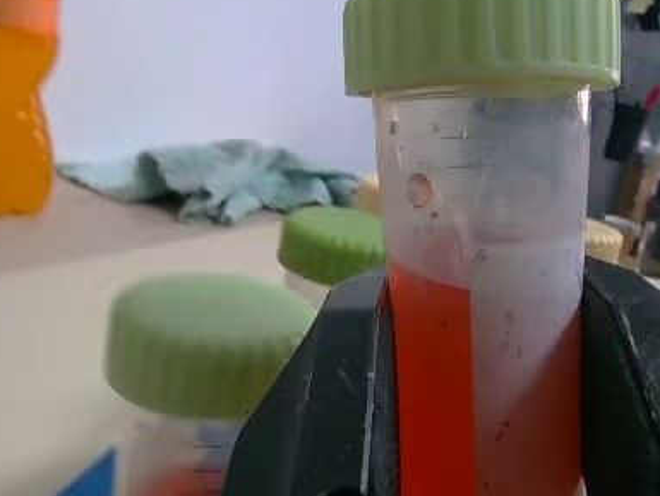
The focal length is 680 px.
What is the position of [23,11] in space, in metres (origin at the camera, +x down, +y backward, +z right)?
(-0.158, -0.467, -0.203)

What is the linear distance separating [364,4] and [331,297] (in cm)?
3.6

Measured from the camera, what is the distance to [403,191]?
8.2 cm

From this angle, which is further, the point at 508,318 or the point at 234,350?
the point at 234,350

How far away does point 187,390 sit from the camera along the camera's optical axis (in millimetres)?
108

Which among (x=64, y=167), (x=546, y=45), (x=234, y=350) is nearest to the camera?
(x=546, y=45)

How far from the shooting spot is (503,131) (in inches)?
2.93

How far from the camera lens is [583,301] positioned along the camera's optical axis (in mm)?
83

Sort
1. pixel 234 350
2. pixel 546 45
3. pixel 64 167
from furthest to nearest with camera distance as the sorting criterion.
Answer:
1. pixel 64 167
2. pixel 234 350
3. pixel 546 45

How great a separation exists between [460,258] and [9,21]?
47.4 cm

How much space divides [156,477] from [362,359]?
2.47 inches

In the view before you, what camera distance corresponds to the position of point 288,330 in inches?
4.52

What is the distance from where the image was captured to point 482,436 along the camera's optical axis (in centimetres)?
7.9

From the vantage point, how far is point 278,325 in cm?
11.6

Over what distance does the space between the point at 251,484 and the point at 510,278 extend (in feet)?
0.117

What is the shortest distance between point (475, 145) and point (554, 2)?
18 mm

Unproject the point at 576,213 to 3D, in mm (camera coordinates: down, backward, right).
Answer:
(-4, -79, 30)

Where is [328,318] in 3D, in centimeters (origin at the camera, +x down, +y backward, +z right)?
(0.8, -8.1, 0.0)

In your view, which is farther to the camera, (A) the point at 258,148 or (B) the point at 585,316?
(A) the point at 258,148

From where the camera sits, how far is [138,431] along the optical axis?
4.65 inches

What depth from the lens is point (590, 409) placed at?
0.078 m

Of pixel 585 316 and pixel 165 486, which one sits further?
pixel 165 486

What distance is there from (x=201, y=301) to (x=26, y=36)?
428mm
